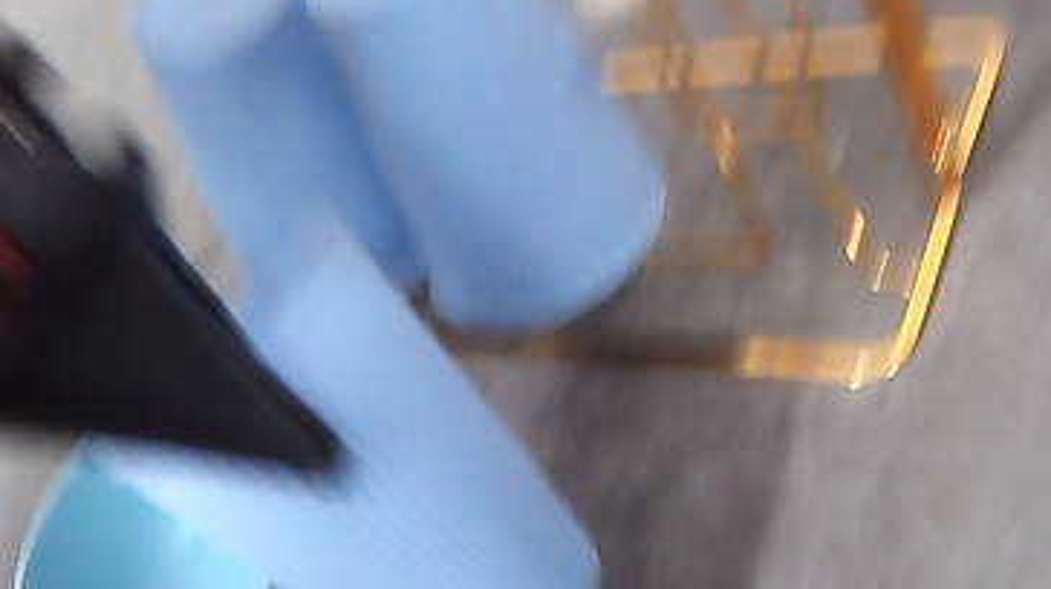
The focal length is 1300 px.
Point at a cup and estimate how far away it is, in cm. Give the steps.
Position in the image: (529, 186)
Endpoints: (373, 143), (591, 51)
Size in the image = sqrt((591 - 373)**2 + (143 - 51)**2) = 237 px
Actual size ~ 6.7 cm
Distance from the camera = focal length * actual size / size in the image = 1300 * 6.7 / 237 = 36.8 cm
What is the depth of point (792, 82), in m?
0.46
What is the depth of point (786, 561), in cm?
36.4
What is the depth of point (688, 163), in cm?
46.4
